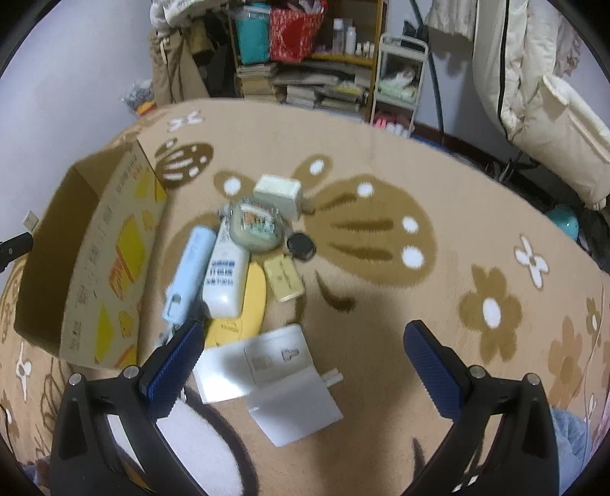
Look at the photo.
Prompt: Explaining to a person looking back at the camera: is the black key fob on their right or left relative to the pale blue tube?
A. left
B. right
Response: A. left

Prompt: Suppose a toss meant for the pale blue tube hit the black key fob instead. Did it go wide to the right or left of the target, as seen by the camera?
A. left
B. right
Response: B. right

